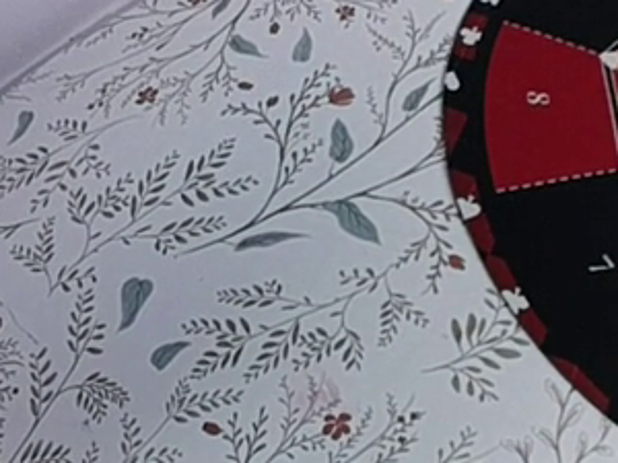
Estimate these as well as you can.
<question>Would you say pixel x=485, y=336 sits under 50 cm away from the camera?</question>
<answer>yes</answer>
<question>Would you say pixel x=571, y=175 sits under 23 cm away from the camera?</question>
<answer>no</answer>
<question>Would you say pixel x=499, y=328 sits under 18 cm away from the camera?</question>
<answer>no</answer>
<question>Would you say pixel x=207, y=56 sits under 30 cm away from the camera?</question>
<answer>no</answer>
